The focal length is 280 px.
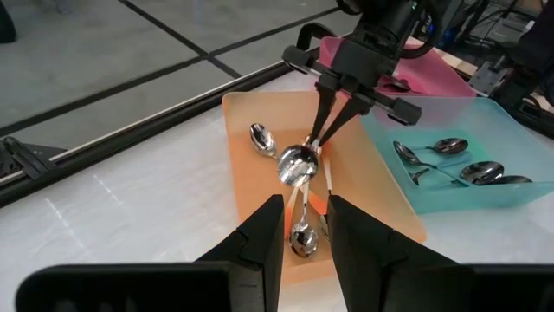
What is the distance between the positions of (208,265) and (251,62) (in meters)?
2.21

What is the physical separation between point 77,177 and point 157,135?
0.358ft

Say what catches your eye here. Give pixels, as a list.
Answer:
- orange-handled spoon (297, 162)

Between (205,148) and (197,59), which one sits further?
(197,59)

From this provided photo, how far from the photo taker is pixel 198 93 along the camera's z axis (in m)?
1.79

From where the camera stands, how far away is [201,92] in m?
1.80

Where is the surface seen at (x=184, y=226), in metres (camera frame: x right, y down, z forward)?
(-0.108, 0.077, 0.317)

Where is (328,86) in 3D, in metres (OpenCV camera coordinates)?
(0.057, -0.085, 0.329)

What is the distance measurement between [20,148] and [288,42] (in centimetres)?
233.8

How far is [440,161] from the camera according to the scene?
453mm

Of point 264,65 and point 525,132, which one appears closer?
point 525,132

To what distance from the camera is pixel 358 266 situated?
74 mm

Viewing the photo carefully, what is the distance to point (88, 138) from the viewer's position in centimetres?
142.3

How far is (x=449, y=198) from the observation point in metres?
0.36

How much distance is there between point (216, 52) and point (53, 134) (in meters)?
1.21

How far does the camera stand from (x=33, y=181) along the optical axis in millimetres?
304

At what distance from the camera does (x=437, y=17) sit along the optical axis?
12.72 inches
